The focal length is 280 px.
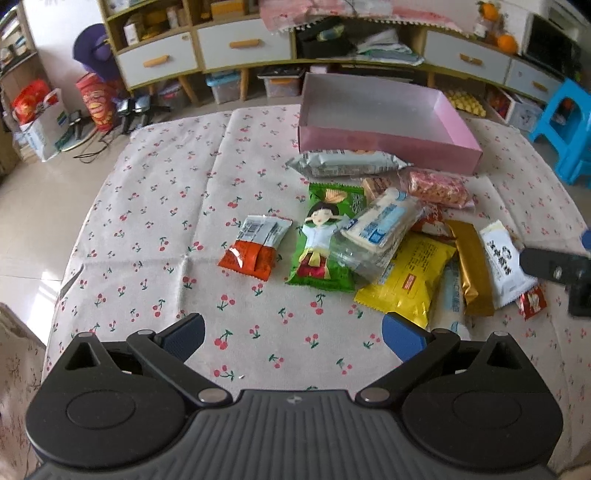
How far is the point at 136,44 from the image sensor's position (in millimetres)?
752

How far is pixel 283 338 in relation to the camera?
214 millimetres

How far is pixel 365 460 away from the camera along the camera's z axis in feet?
0.127

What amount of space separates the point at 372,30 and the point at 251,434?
128.5 cm

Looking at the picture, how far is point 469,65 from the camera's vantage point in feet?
2.643

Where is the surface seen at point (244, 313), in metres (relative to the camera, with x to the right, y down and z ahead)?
(-0.041, 0.053, 0.229)

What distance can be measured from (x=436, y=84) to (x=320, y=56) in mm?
644

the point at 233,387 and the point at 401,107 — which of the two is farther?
the point at 401,107

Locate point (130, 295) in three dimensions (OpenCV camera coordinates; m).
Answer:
(-0.164, 0.045, 0.241)

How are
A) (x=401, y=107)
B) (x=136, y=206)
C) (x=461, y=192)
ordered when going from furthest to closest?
(x=401, y=107), (x=136, y=206), (x=461, y=192)

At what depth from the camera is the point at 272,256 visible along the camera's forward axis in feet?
0.805

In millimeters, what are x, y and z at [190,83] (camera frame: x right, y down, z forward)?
(-461, -755, 1010)

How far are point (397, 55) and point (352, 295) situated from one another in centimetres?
107.7

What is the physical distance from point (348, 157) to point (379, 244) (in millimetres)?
138

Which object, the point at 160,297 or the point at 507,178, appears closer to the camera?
the point at 160,297

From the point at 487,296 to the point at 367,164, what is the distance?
18.7 centimetres

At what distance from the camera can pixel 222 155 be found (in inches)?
13.81

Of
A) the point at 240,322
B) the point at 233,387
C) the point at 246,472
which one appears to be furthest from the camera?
the point at 240,322

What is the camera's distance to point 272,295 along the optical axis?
23.6cm

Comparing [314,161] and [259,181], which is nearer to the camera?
[314,161]

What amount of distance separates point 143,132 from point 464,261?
52.3 centimetres

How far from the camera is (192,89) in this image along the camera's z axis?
103.1 cm

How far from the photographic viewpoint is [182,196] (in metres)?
0.314
